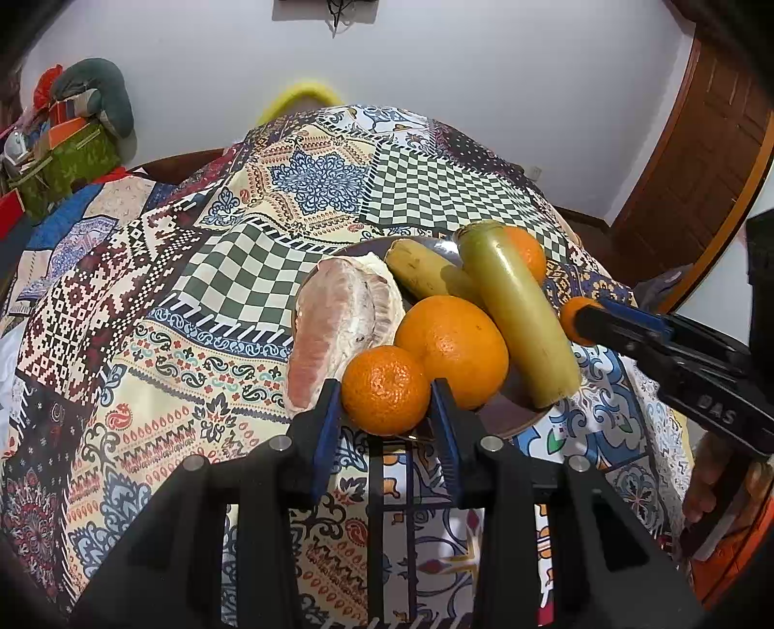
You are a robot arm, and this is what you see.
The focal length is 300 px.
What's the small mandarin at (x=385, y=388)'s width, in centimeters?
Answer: Around 3.5 centimeters across.
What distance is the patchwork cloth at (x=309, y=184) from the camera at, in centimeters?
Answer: 31.6 centimeters.
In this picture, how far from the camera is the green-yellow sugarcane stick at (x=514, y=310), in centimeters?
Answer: It's about 14.6 centimeters away.
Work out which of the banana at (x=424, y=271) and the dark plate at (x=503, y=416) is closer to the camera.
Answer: The dark plate is the nearer one.
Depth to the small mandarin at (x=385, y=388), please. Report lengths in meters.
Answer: The camera is 0.107 meters from the small mandarin at (x=385, y=388).
